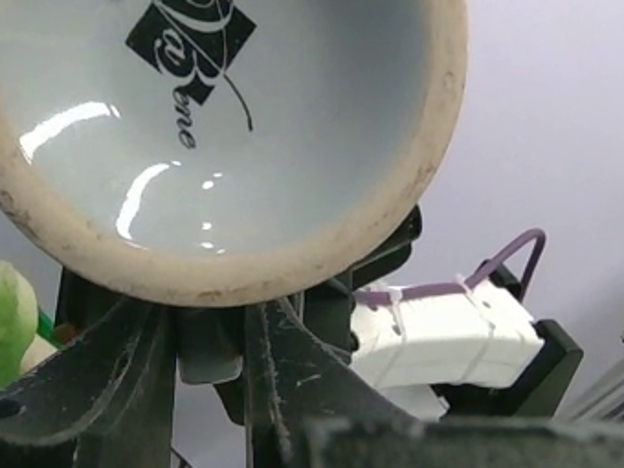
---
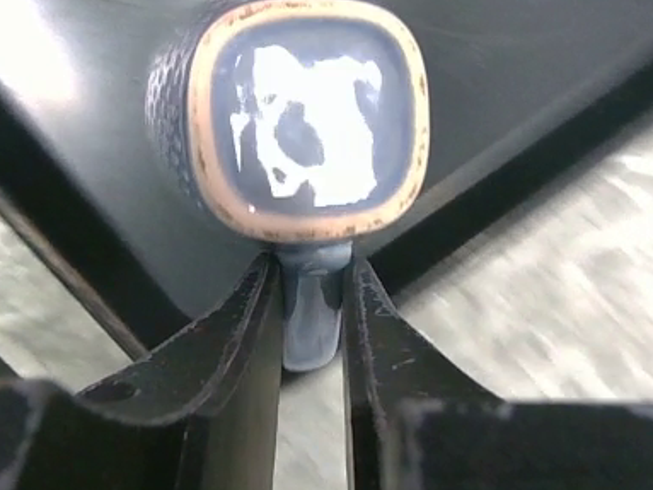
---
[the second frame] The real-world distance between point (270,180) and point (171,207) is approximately 103 mm.
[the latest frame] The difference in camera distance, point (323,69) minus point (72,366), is -113 mm.
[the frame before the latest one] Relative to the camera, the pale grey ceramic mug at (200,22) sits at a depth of 86 mm.
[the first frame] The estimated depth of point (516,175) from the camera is 831 mm.
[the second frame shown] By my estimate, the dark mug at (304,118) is 113 mm from the camera.
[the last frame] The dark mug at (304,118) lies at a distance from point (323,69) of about 9 mm.
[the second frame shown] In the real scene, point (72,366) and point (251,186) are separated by 140 mm, point to point.
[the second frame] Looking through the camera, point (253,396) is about 93 mm away.
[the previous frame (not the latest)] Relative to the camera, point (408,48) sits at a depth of 89 mm.
